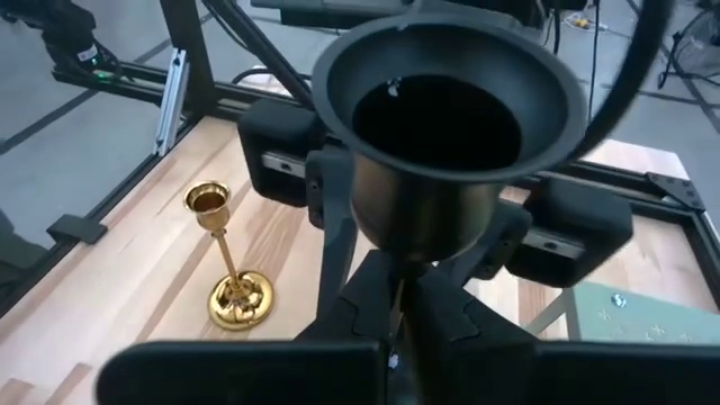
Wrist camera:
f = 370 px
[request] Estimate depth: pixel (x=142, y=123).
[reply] 179.4 cm
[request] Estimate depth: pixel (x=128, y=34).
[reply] 241.5 cm
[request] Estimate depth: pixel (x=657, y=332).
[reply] 22.3 cm
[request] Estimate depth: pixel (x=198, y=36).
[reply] 49.8 cm
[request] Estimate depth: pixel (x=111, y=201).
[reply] 44.9 cm
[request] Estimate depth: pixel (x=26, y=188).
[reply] 147.2 cm
